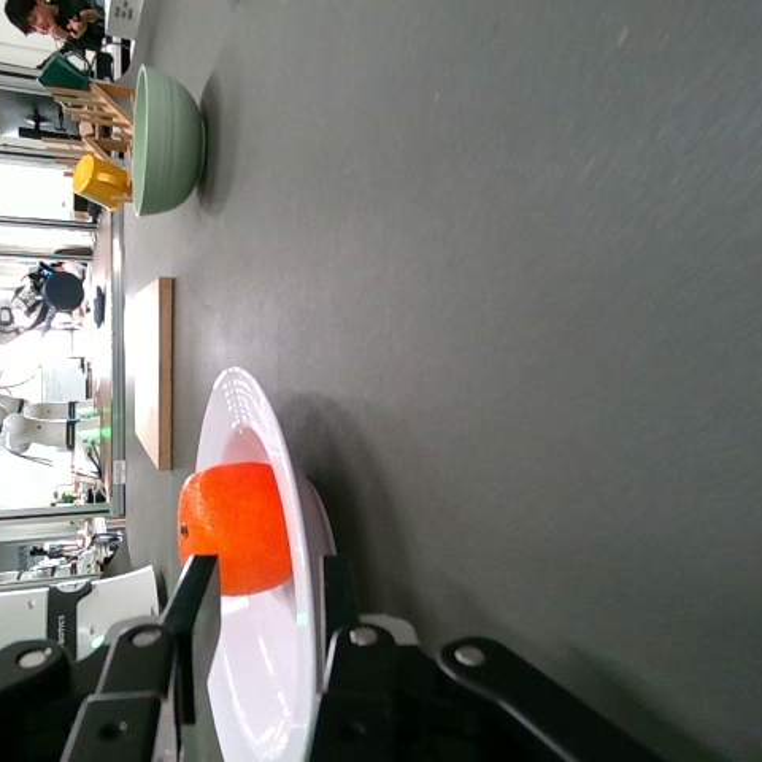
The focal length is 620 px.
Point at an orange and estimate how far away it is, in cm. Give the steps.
Position in the image: (229, 507)
Edges: (220, 465), (241, 595)
Apparent span = sqrt((241 - 220)^2 + (595 - 465)^2) = 132 px
Actual span: about 6.3 cm
Distance from the camera = focal length * actual span / apparent span = 620 * 6.3 / 132 = 29.6 cm
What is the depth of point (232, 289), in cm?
46.4
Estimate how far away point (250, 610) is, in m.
0.354
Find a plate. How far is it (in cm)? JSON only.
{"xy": [267, 662], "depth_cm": 32.7}
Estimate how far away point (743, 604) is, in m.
0.110
